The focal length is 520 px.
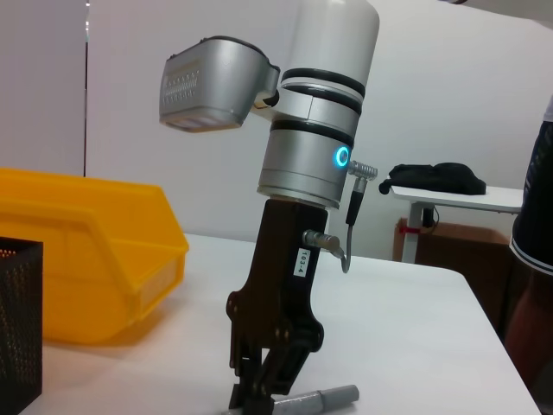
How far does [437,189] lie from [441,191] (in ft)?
0.05

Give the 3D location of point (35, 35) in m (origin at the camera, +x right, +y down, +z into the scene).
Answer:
(-0.313, -0.234, 0.710)

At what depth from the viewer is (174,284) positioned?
52.0cm

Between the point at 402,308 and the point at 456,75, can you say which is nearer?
the point at 402,308

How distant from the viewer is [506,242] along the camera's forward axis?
259.6cm

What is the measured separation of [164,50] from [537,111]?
2314 mm

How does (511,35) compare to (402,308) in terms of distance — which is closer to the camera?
(402,308)

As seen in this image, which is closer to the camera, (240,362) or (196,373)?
(240,362)

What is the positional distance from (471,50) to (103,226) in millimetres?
2559

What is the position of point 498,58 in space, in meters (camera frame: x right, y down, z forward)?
(1.100, -0.735, 2.574)

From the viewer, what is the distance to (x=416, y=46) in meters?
2.62

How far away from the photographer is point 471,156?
267.9 cm

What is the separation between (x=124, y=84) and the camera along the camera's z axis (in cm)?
83.9

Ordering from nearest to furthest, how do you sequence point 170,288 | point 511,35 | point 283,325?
point 283,325 → point 170,288 → point 511,35

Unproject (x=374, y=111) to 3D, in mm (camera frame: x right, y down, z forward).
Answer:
(532, -504, 2709)

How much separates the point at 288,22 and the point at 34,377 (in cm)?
60.6

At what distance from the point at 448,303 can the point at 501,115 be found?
7.454 feet

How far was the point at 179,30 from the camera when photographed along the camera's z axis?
81.0 centimetres

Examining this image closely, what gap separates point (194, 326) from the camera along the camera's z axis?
1.656 ft

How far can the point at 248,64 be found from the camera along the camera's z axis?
288 millimetres

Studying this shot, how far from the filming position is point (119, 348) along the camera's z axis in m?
0.45

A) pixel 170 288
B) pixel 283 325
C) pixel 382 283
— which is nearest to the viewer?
pixel 283 325

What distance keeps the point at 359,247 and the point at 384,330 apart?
2.36 metres
